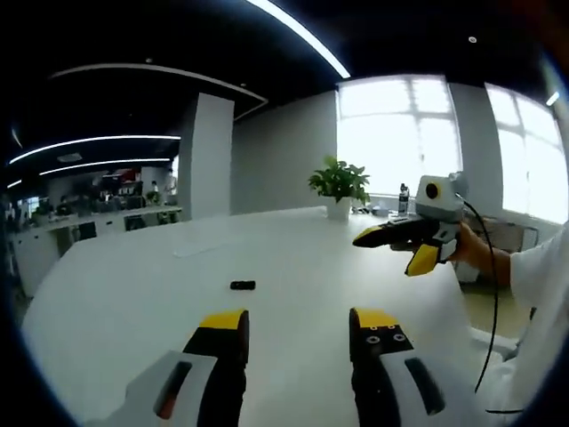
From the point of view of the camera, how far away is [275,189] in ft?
10.440

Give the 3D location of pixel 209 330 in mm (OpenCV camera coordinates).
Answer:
(-43, 55, 79)

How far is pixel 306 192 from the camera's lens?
2.827m

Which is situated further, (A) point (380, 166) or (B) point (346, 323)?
(A) point (380, 166)

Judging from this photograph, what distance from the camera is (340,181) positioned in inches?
39.92

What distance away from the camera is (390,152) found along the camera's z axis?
82.27 inches

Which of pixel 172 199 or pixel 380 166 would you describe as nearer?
pixel 380 166

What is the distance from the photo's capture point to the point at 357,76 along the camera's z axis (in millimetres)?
2019

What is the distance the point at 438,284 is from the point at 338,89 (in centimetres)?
301.7

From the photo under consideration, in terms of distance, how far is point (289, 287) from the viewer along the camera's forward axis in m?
0.302

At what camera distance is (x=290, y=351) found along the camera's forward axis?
6.36 inches

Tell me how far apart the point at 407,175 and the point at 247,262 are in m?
2.324

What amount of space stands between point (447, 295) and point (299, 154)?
2.867 meters

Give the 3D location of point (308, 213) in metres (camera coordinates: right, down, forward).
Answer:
(0.110, -0.078, 1.319)

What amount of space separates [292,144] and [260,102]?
1.198 meters

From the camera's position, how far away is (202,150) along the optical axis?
2.477m

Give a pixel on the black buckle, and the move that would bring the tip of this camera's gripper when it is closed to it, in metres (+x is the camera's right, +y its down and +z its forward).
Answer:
(241, 286), offset (-0.084, 0.052, 0.169)

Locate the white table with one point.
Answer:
[116,303]

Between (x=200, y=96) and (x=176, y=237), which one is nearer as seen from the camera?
(x=176, y=237)
